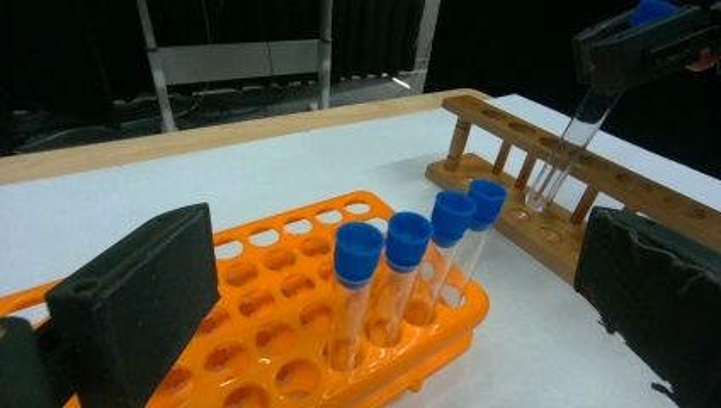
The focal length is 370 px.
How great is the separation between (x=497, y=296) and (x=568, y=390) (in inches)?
2.77

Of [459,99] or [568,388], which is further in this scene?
[459,99]

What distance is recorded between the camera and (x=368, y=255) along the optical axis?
0.117 m

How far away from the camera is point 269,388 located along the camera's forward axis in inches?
5.85

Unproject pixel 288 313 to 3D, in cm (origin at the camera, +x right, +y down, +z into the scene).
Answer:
(-3.5, 5.3, 17.9)

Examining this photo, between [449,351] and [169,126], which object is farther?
[169,126]

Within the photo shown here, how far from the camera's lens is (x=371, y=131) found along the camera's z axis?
467mm

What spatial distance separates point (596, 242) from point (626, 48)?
0.124 meters

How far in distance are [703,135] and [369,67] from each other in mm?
1967

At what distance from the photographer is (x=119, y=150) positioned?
0.413 metres

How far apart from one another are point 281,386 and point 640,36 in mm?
210

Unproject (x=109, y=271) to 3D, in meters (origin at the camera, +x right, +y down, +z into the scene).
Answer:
(-0.040, 0.010, 0.058)

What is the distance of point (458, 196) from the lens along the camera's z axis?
0.492 feet

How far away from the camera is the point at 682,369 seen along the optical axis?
0.202ft

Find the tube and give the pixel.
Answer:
(565, 148)

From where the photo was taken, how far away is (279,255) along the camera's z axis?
21.4 centimetres

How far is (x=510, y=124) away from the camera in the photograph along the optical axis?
306 mm

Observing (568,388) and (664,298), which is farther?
(568,388)

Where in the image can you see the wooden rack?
[510,199]
